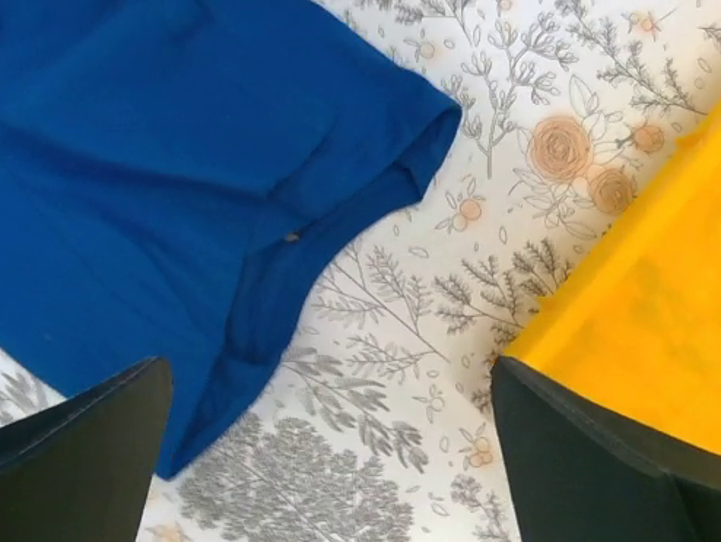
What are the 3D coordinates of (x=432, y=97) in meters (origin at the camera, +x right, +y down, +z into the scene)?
(0.039, -0.094, 0.316)

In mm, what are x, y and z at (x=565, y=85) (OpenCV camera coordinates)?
(120, -108, 345)

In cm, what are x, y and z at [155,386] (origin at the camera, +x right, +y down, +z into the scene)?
(-5.0, 2.8, 13.5)

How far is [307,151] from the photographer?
0.307m

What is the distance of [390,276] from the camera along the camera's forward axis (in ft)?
1.074

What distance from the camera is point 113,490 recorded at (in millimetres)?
108

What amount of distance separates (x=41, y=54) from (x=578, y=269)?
11.94 inches

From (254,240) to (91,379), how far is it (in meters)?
0.108

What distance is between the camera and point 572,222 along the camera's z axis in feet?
1.131

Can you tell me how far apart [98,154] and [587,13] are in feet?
0.939

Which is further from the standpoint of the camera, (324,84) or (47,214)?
(324,84)

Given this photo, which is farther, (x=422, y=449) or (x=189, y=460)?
(x=422, y=449)

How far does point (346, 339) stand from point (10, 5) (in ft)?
0.810

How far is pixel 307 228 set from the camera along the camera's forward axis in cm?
31.3

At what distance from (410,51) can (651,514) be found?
30.0cm

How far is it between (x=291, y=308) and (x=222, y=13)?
0.532 ft

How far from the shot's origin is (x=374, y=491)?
32.4cm

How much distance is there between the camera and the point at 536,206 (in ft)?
1.120

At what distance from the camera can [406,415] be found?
0.328 metres

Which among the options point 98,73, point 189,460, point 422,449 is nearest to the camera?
point 98,73

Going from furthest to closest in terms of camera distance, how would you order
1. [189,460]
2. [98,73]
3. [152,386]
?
1. [189,460]
2. [98,73]
3. [152,386]

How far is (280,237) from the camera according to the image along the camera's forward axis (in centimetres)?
30.3

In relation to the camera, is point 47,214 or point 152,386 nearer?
point 152,386
